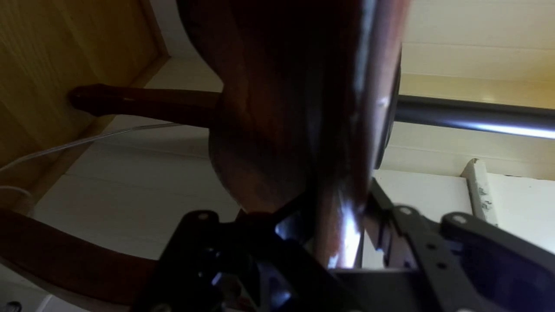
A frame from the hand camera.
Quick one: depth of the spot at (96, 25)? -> Roughly 0.54 meters.
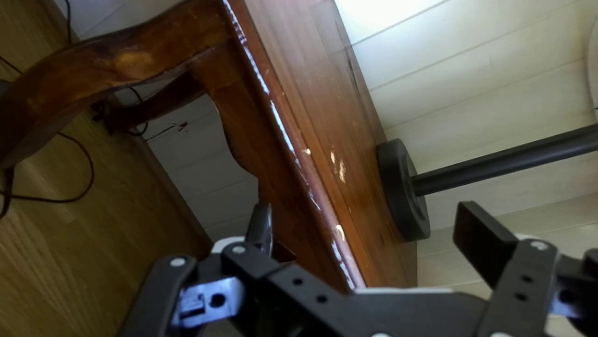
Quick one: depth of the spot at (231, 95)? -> Roughly 0.26 meters.
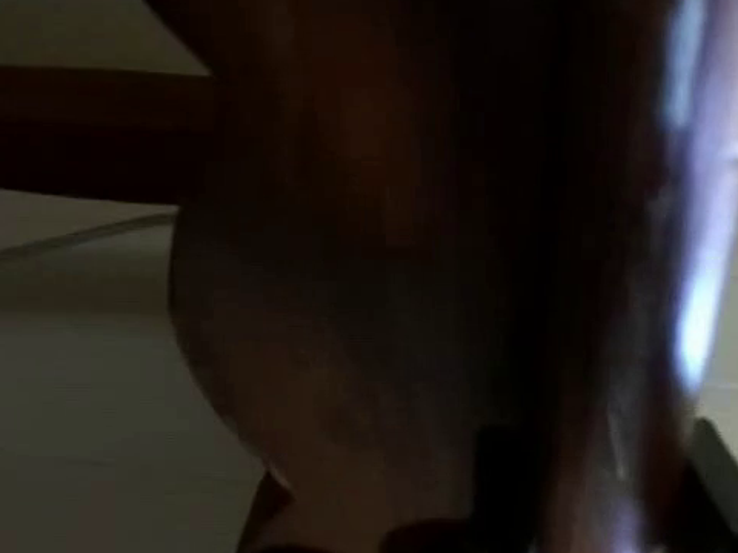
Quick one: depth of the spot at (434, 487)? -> Roughly 0.17 meters.
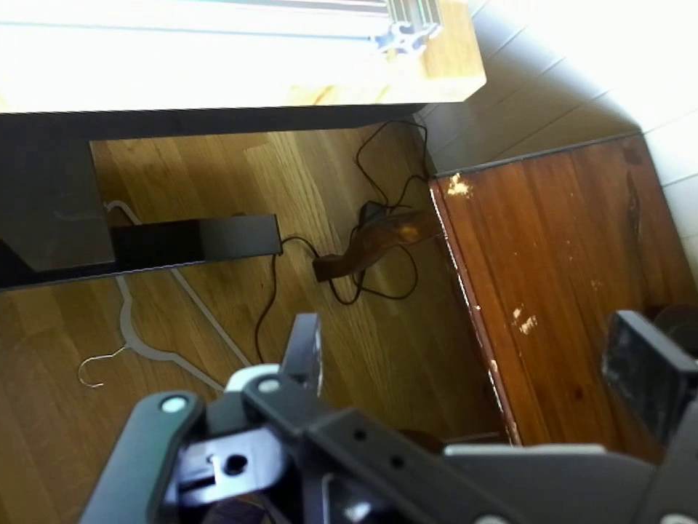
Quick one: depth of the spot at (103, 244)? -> Roughly 0.64 meters.
